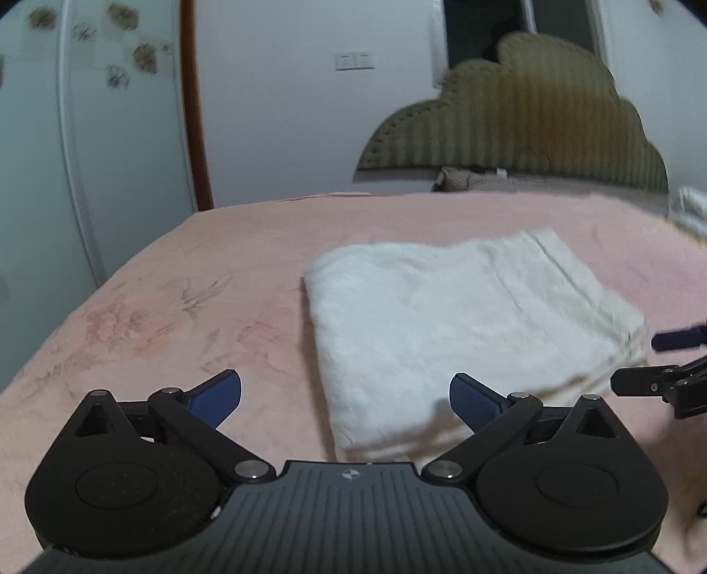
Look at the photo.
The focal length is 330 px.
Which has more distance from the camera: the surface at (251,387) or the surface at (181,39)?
The surface at (181,39)
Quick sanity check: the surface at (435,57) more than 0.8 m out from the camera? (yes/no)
Yes
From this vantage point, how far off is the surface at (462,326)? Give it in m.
Roughly 0.247 m
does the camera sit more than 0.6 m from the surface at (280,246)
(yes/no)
No
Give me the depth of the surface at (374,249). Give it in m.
Roughly 0.330 m
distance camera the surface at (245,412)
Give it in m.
Roughly 0.206 m
